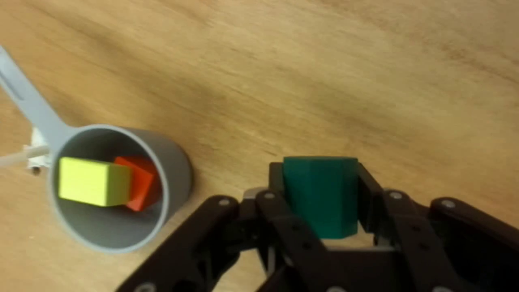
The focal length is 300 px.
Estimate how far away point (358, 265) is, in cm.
8.8
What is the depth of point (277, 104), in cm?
22.8
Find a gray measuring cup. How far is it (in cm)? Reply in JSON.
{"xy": [114, 229], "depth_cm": 22.1}
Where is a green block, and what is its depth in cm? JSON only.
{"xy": [321, 179], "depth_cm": 14.1}
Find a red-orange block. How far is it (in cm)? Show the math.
Pixel: (144, 174)
Opposite edges: (133, 156), (147, 207)
Apparent size = √((147 − 133)² + (207 − 156)²) = 53 px
Actual size ≈ 4.1 cm
Depth = focal length × actual size / apparent size = 300 × 4.1 / 53 = 23.2 cm
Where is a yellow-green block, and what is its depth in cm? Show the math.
Pixel: (94, 181)
Opposite edges: (91, 204), (97, 160)
Apparent size = √((97 − 91)² + (204 − 160)²) = 44 px
Actual size ≈ 2.9 cm
Depth = focal length × actual size / apparent size = 300 × 2.9 / 44 = 19.8 cm
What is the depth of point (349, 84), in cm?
21.8
